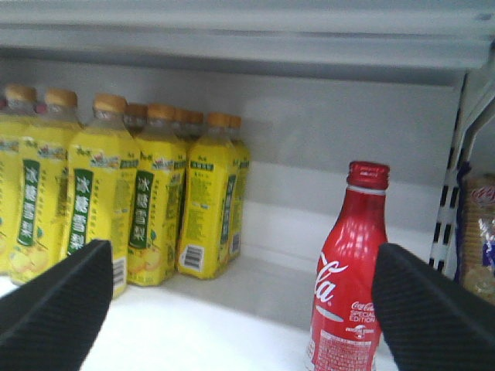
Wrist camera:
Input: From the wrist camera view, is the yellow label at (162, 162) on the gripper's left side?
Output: yes
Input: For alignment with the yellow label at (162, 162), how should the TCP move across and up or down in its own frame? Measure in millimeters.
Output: left: 94 mm / down: 75 mm
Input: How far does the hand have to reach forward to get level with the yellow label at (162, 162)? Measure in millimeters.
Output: around 311 mm
